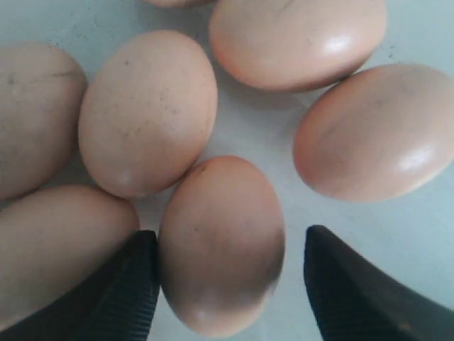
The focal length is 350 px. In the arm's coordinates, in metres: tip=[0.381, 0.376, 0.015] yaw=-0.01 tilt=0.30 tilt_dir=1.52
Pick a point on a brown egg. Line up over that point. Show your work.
Brown egg: pixel (223, 234)
Where the gripper would land: (230, 254)
Offset right in the picture ≈ -0.003 m
Offset up in the picture ≈ 0.012 m
Picture right, in the arm's axes = (cos(yaw), sin(yaw)) = (cos(-0.01), sin(-0.01)) = (1.000, -0.010)
Picture up, in the arm's axes = (-sin(yaw), cos(yaw)) = (0.010, 1.000)
Move = offset right × picture right + offset up × picture up = -0.003 × (1.000, -0.010) + 0.012 × (0.010, 1.000) = (-0.003, 0.012) m
New position = tip + move = (0.381, 0.376) + (-0.003, 0.012) = (0.378, 0.388) m
Distance to move = √((-0.003)² + 0.012²) = 0.012 m
Already lined up (within 0.02 m)? 0.012 < 0.02, so yes
